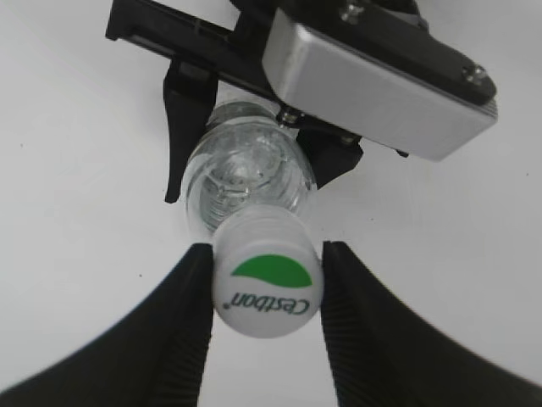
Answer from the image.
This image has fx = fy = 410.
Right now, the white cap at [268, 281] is 1.3 cm from the gripper tips.
